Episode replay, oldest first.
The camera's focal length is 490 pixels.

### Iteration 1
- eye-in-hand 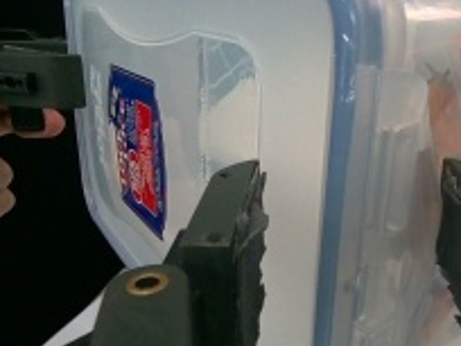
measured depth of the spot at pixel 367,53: 0.08 m

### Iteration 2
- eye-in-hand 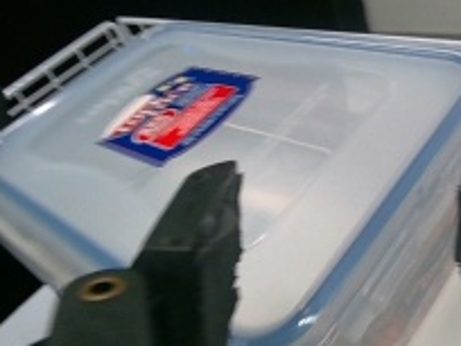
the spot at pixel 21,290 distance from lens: 1.34 m
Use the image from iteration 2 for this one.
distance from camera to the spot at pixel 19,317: 0.57 m

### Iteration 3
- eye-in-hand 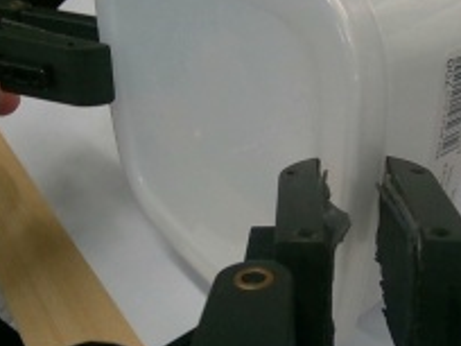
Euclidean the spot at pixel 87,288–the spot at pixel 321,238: 0.23 m
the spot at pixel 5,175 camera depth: 0.41 m
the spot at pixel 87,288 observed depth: 0.28 m
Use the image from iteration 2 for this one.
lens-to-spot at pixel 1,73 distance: 1.16 m

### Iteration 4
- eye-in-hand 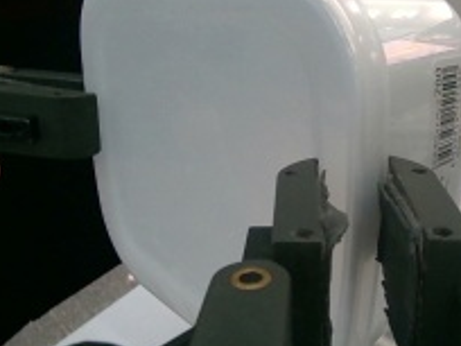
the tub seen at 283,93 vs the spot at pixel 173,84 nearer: The tub seen at 283,93
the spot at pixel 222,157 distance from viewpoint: 0.16 m
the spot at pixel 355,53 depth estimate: 0.09 m
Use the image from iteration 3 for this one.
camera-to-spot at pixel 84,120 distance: 0.35 m
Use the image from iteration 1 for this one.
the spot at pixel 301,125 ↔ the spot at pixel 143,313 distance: 0.05 m
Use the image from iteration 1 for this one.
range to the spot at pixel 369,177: 0.08 m
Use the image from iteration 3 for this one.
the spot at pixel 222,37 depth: 0.14 m
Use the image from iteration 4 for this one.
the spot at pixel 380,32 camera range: 0.10 m
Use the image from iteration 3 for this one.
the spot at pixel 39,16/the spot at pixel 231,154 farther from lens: The spot at pixel 39,16
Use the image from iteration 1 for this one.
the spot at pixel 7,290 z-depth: 1.34 m
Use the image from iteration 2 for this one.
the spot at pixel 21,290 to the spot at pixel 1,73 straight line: 0.55 m
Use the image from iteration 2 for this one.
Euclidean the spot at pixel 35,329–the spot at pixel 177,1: 1.04 m
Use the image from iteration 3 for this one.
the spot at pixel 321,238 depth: 0.07 m
